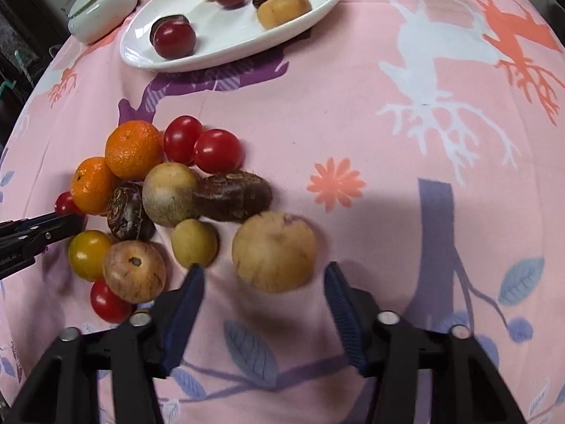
### Is the pixel column number of the yellow-green tomato @ (x=194, y=238) higher than that of the image's centre column?
No

### In standard image coordinates, is the x value of the yellow-green tomato @ (x=194, y=238) greater than half the image width?
No

